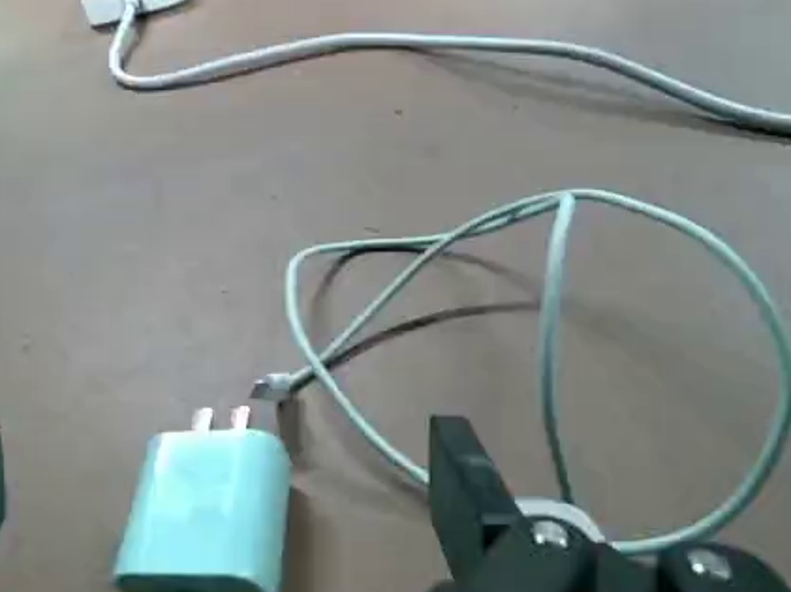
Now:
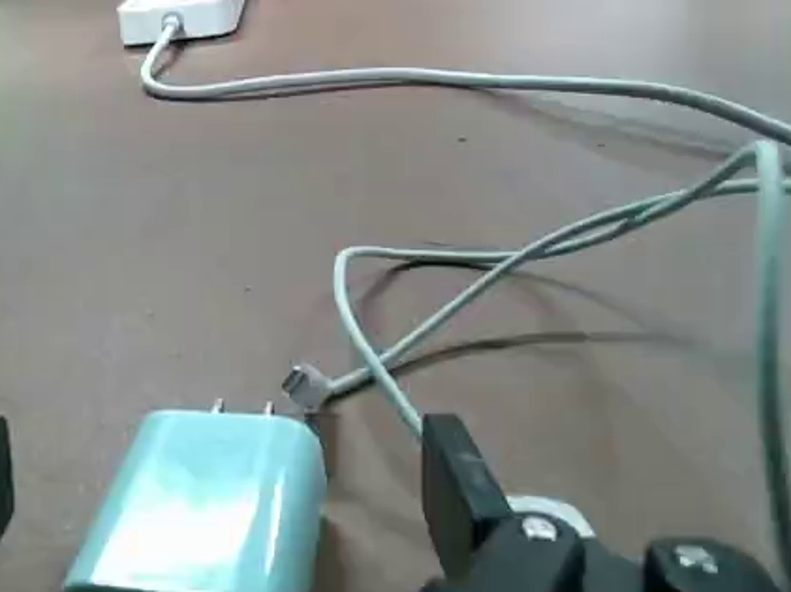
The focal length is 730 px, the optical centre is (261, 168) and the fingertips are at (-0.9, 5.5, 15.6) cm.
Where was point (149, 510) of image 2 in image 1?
[164, 514]
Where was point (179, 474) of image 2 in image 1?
[182, 485]
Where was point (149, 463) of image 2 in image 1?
[159, 477]
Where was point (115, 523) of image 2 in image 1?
[142, 526]
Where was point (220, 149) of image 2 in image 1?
[190, 145]
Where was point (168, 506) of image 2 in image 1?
[177, 510]
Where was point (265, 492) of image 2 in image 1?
[248, 494]
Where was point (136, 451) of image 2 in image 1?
[148, 468]
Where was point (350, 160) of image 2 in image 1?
[303, 146]
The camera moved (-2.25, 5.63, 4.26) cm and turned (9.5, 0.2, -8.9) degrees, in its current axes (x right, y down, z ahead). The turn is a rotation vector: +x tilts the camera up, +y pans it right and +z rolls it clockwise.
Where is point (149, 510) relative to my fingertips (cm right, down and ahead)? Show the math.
Match in image 1: (164, 514)
Lens distortion: small
Without the rotation = (164, 514) rotated by (-9.5, -0.2, 8.9) degrees = (84, 654)
Shift in y = 654 - 510 = 144 px
Pixels from centre = 654 - 168 = 486 px
Depth = (focal length × move down - pixels from centre × move ahead) / shift = (730 × 5.63 - 486 × 4.26) / 144 = (4109.9 - 2070.36) / 144 = 2039.54 / 144 = 14.2 cm
Right of the camera = (x - centre x) × depth / focal length = (149 - 261) × 14.2 / 730 = -2.2 cm
Down from the camera = (y - centre y) × depth / focal length = (510 - 168) × 14.2 / 730 = 6.7 cm
Offset = (right, down, depth) - fingertips = (-2.2, 6.7, 14.2) - (-0.9, 5.5, 15.6) = (-1.3, 1.2, -1.4) cm
Between the fingers? maybe
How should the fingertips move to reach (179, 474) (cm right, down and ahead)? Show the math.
Match in image 1: (182, 485)
Lens distortion: small
Without the rotation = (182, 485) rotated by (-9.5, -0.2, 8.9) degrees = (110, 623)
Shift in y = 623 - 474 = 149 px
Pixels from centre = 623 - 168 = 455 px
Depth = (focal length × move down - pixels from centre × move ahead) / shift = (730 × 5.63 - 455 × 4.26) / 149 = (4109.9 - 1938.3) / 149 = 2171.6 / 149 = 14.6 cm
Right of the camera = (x - centre x) × depth / focal length = (179 - 261) × 14.6 / 730 = -1.6 cm
Down from the camera = (y - centre y) × depth / focal length = (474 - 168) × 14.6 / 730 = 6.1 cm
Offset = (right, down, depth) - fingertips = (-1.6, 6.1, 14.6) - (-0.9, 5.5, 15.6) = (-0.7, 0.6, -1.0) cm
Between the fingers? yes
